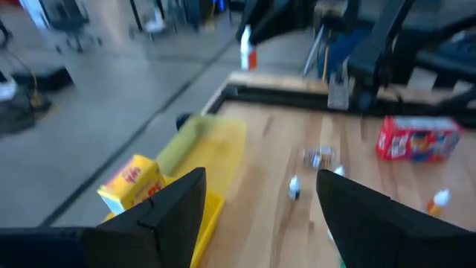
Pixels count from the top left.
If the image were rotated by 180 degrees, would the small bottle located at <294, 185> lie to the right or left of the white cap located at <442, 197>? -> Right
If the robot grabbed the small bottle located at <294, 185> when it meant to grab the white cap located at <442, 197>, did it err to the left or right? -> Left
